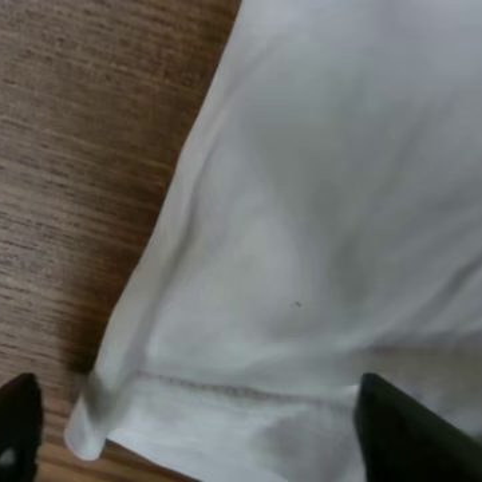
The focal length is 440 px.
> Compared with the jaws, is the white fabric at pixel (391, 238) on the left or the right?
My answer: right.
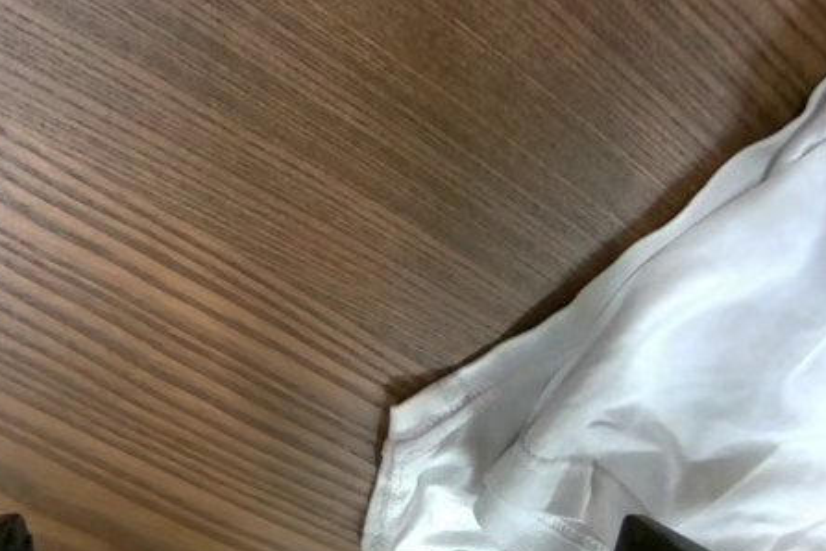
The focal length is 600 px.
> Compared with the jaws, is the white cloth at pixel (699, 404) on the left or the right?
My answer: right.
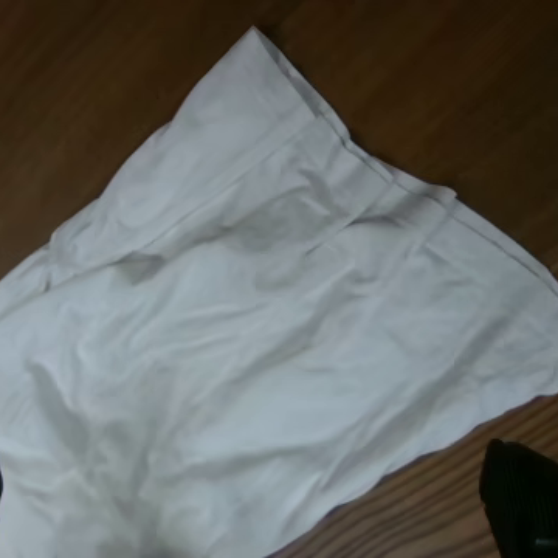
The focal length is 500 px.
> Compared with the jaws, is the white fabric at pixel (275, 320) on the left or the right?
My answer: right.
